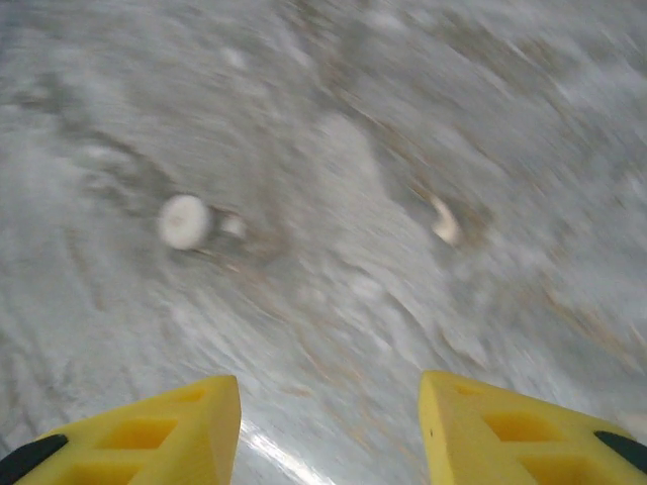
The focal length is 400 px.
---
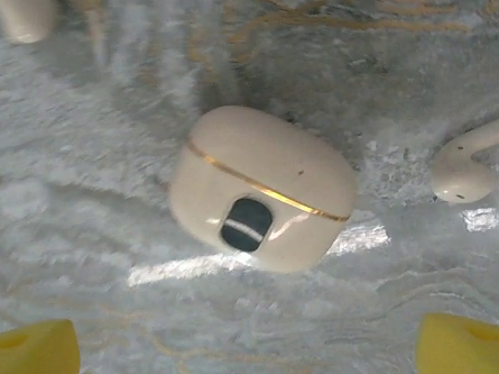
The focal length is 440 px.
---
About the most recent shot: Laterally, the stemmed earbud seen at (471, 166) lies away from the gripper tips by 6.5 cm to the right.
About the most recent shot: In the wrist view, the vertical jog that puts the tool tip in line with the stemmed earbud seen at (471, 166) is 1.9 cm up.
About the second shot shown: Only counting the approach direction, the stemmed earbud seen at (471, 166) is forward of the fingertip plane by 4.5 cm.
